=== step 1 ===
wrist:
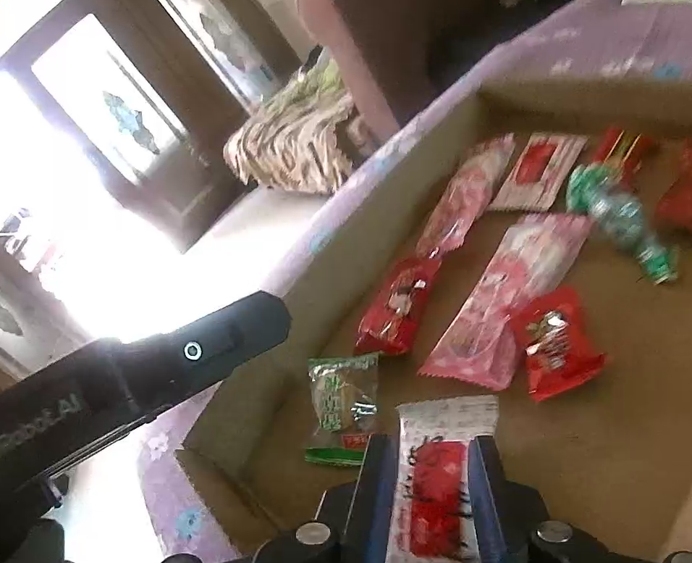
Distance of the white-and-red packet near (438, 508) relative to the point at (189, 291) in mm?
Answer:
2488
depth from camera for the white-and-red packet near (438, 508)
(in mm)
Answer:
132
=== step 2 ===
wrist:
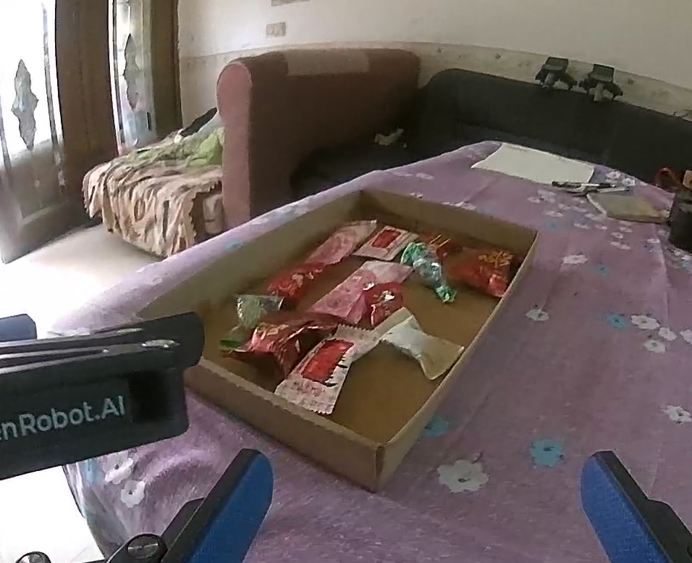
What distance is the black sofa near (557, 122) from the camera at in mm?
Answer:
1482
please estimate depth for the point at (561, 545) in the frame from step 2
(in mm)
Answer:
168
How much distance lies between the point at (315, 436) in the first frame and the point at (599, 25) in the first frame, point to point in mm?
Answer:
446
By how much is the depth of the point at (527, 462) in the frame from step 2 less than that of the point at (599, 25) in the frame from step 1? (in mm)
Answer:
127
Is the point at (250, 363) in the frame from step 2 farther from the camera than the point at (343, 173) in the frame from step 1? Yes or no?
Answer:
No.
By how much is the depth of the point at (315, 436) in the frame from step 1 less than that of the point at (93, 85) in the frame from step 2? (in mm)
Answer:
2345
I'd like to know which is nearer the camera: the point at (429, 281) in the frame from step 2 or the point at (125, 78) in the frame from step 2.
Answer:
point at (429, 281) in the frame from step 2
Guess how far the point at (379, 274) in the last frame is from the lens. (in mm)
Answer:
353
